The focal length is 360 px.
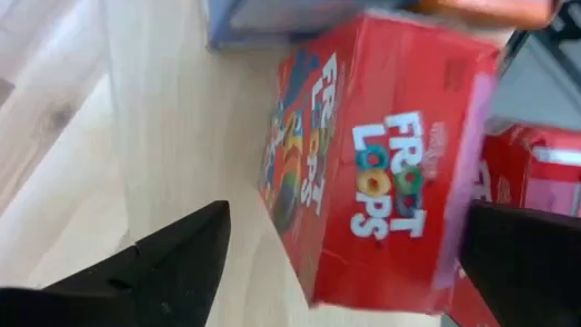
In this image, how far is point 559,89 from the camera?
1597 mm

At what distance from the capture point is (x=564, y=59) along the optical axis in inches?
62.52

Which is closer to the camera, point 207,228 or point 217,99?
point 207,228

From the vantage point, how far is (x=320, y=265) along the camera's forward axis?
0.091 meters

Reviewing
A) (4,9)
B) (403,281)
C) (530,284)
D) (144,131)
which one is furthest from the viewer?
(4,9)

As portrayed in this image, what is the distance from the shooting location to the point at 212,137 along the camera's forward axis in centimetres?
19.0

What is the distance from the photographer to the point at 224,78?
0.184m

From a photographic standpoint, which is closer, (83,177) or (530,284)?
(530,284)

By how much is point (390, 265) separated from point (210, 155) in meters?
0.124

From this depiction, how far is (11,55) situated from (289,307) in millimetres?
279

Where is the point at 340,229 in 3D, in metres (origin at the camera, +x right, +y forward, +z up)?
(0.012, 0.090, -0.016)

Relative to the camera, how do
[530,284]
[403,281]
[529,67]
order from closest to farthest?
[530,284]
[403,281]
[529,67]

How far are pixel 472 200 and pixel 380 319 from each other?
0.189m

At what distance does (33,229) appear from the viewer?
1.003ft

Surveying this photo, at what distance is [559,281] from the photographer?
6.4cm

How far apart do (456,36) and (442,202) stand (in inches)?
1.61

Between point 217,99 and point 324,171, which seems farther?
point 217,99

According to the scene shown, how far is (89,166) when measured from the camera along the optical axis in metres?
0.311

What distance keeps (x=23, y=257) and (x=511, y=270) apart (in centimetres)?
35.9

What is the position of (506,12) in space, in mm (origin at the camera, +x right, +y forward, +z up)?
(56, 89, 39)

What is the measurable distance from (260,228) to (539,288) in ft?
0.509

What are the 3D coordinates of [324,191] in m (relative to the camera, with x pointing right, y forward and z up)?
(0.009, 0.093, -0.007)

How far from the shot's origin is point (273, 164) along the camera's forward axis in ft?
0.538
